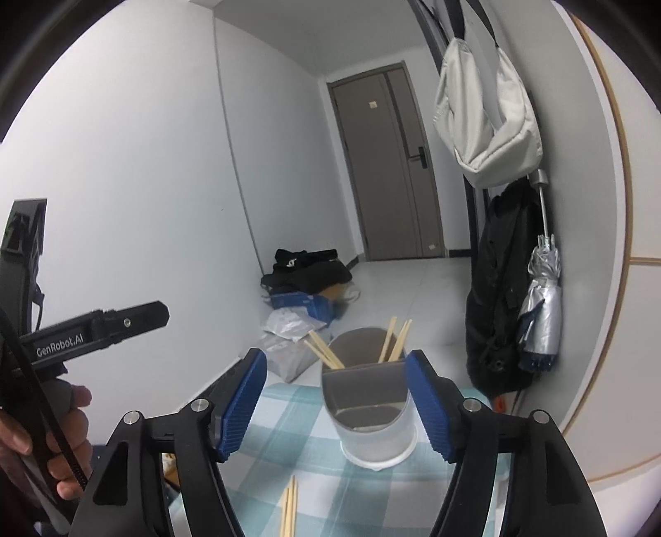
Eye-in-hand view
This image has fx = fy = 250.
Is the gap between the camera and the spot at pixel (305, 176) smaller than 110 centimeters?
nope
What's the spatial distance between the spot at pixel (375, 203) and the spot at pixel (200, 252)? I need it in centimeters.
185.8
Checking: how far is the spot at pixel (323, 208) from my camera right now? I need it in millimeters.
2143
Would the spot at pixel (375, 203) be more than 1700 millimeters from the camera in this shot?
yep
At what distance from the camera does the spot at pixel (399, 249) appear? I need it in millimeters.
2563
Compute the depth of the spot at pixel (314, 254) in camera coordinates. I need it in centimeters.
158.2
